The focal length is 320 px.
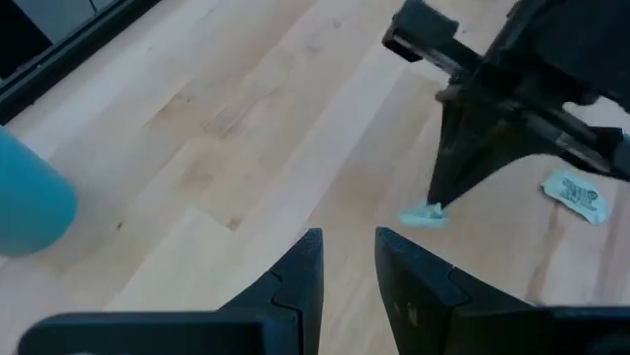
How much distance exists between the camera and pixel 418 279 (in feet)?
0.230

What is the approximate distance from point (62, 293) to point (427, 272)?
0.282 m

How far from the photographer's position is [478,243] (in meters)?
0.271

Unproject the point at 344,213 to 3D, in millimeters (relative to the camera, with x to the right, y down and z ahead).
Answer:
(25, 31, 279)

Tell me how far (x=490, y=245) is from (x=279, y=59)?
0.276 meters

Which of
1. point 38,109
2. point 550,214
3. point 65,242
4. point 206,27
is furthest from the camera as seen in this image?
point 206,27

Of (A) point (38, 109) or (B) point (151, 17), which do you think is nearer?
(A) point (38, 109)

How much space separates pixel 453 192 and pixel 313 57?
0.720ft

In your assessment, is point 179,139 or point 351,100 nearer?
point 179,139

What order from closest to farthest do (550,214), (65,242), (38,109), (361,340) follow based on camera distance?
(361,340), (65,242), (550,214), (38,109)

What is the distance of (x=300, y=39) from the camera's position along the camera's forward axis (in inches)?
14.39

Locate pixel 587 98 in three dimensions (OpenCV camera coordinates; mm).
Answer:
(151, -44, 177)

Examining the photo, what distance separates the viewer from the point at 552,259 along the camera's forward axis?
0.268 m

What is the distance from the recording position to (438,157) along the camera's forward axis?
0.728 ft

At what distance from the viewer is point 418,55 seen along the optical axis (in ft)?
0.734

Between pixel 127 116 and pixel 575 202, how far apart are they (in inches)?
16.86

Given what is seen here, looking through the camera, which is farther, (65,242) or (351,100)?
(351,100)

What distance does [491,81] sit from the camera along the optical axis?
0.186 m

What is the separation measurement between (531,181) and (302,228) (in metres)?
0.218

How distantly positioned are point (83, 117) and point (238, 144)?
0.156m

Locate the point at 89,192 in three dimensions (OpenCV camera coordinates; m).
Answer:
(-0.196, 0.013, 0.280)

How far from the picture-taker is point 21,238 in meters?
0.232

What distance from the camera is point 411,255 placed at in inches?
3.23
